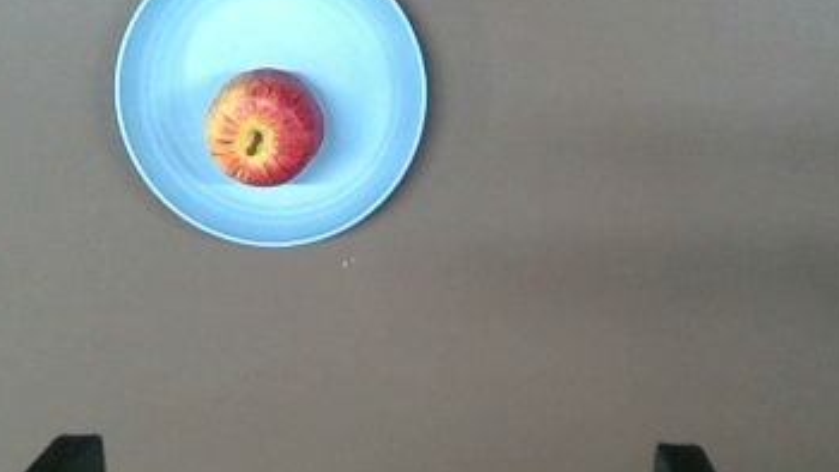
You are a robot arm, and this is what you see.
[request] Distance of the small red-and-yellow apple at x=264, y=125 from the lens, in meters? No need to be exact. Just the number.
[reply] 0.56
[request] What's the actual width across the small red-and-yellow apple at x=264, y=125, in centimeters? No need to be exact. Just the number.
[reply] 7
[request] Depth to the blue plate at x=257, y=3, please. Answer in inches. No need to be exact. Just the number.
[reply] 24
